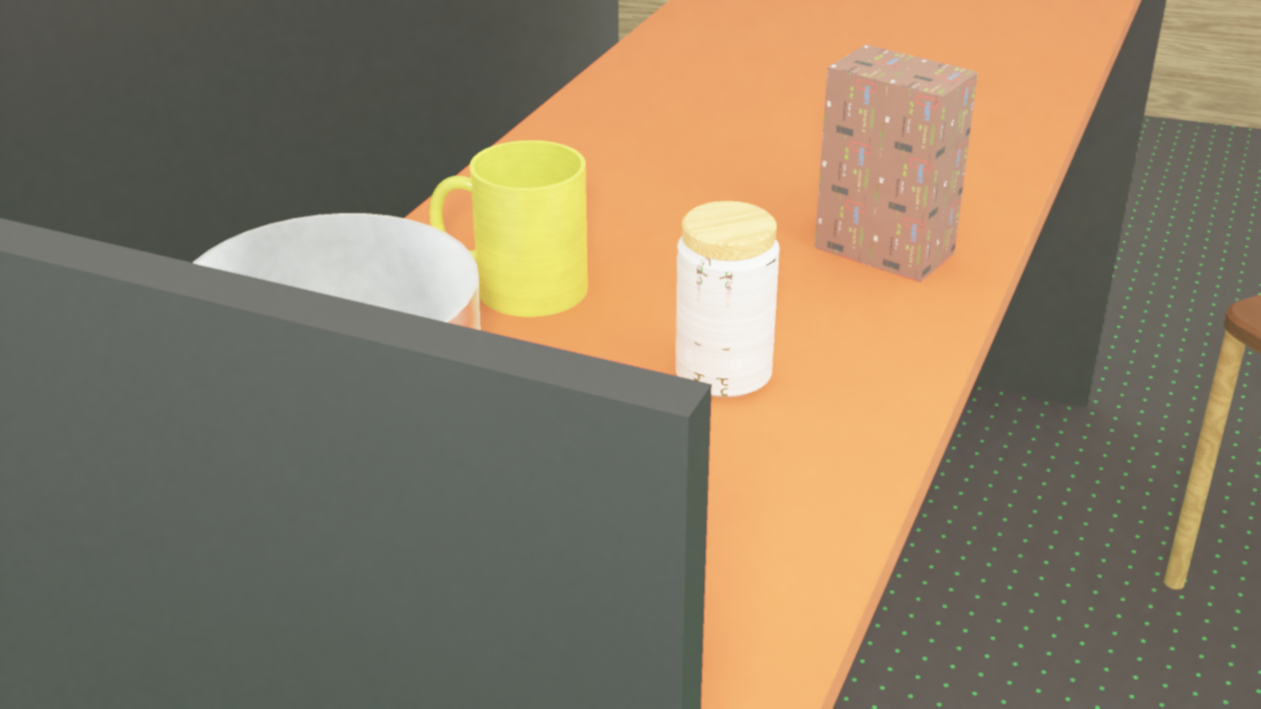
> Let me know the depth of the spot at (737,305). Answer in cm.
Around 104.6 centimetres
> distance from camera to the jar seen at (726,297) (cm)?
Around 104.2 centimetres
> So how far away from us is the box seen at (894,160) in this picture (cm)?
Around 119.9 centimetres
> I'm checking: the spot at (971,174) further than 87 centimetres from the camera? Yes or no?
Yes
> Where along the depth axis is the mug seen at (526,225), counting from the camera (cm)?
Around 114.8 centimetres
